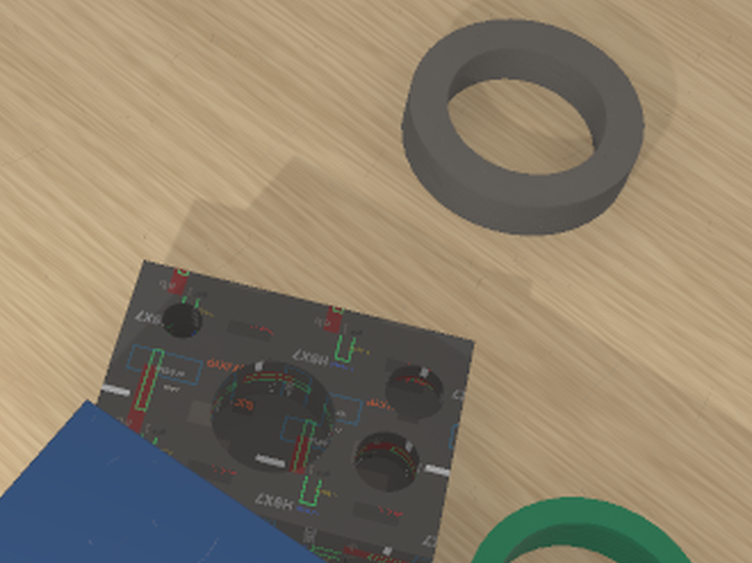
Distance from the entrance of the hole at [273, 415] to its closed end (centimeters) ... 2.8 centimetres
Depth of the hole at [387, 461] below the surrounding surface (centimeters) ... 2.3 centimetres
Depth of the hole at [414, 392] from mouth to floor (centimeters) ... 1.1 centimetres
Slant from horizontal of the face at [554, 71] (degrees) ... 90°
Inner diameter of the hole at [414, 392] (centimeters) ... 2.5 centimetres
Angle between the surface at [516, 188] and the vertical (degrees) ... 90°
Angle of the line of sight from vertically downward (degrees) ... 34°
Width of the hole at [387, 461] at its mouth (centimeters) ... 2.6 centimetres
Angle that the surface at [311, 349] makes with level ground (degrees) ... 0°
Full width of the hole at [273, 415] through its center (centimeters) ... 5.0 centimetres
